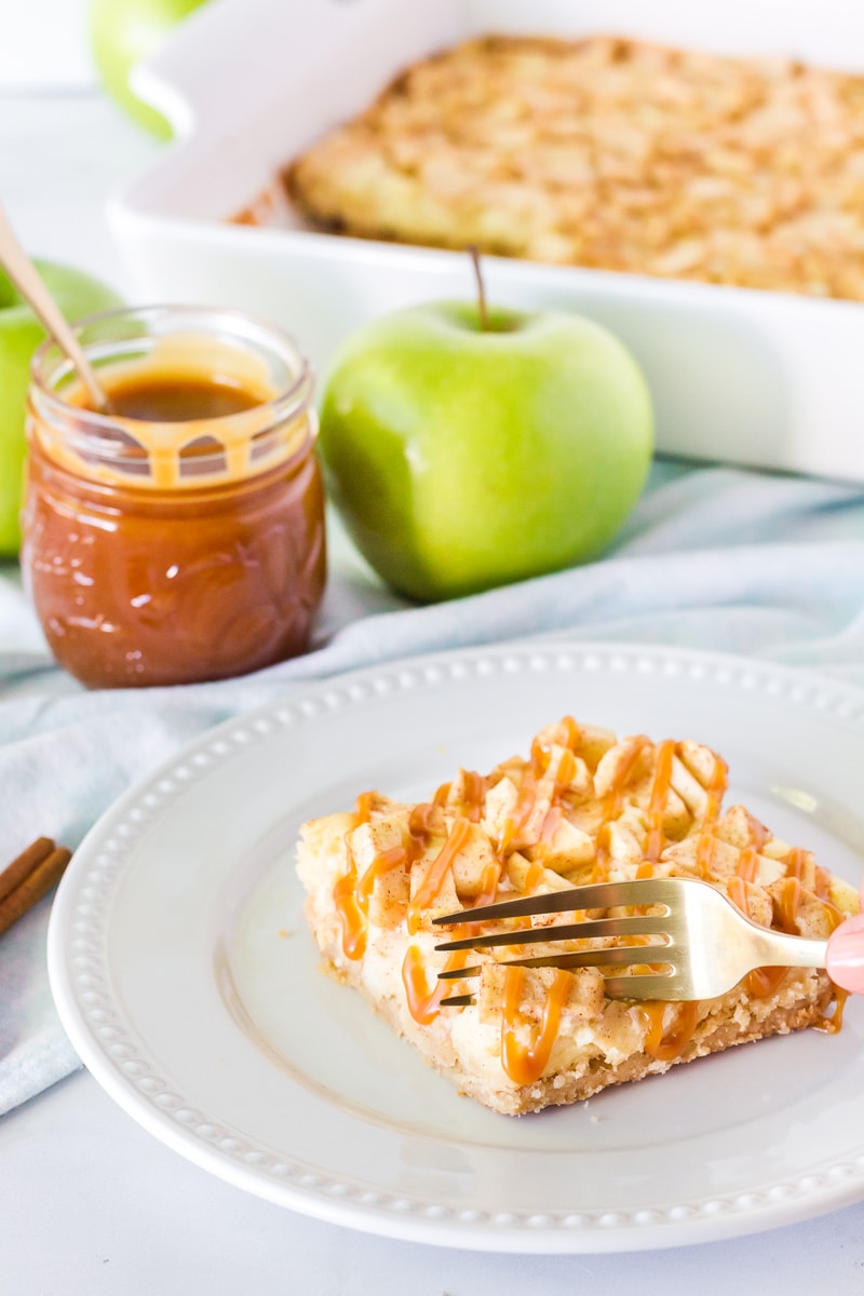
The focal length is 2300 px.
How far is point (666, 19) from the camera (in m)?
0.738
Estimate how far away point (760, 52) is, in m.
0.731
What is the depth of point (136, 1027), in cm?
43.1
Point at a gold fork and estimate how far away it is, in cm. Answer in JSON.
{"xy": [674, 952], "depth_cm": 42.2}
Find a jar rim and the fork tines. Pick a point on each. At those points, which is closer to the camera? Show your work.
Jar rim: pixel (184, 435), depth ≈ 51.4 cm
Fork tines: pixel (570, 931), depth ≈ 42.0 cm
Comparison: 42.0 < 51.4
Closer: fork tines
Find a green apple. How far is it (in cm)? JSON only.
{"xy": [483, 445], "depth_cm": 54.7}
